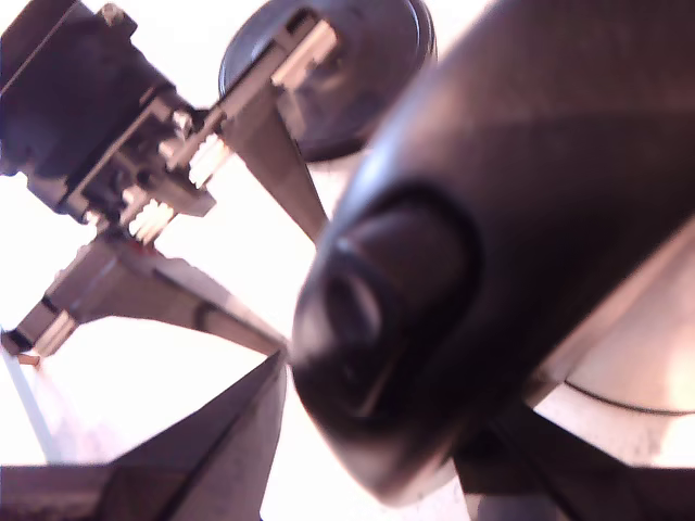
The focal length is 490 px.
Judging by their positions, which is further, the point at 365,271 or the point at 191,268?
the point at 191,268

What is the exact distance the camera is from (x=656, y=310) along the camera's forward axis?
0.235 meters

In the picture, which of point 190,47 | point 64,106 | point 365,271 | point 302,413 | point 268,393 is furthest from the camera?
point 190,47

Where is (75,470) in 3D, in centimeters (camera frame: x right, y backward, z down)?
(-3.2, -5.7, 2.4)

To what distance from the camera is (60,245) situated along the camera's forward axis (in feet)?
1.124

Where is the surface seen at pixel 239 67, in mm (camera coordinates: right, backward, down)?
(-80, -345, -134)

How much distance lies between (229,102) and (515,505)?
15.8cm

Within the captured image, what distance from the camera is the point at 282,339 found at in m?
0.208

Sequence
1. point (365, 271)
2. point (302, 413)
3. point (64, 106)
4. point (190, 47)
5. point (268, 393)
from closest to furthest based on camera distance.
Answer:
point (365, 271), point (268, 393), point (64, 106), point (302, 413), point (190, 47)

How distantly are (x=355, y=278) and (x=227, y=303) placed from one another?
0.137 m

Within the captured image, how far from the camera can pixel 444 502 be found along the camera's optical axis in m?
0.227

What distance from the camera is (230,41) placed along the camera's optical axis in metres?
0.363

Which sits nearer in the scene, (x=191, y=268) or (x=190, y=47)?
(x=191, y=268)

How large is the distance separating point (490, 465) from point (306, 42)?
0.163m

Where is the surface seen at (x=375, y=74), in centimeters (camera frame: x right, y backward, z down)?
(1.3, -30.8, -11.6)

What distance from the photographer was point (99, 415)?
0.288 meters

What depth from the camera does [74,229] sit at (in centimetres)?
34.6

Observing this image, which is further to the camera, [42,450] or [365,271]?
[42,450]

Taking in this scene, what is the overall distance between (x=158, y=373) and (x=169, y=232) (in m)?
0.092

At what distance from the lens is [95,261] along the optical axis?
0.567ft

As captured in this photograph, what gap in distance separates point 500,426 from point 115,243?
0.482 ft

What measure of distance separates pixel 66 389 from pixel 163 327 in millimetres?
69

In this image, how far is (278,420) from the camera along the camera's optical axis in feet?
0.391
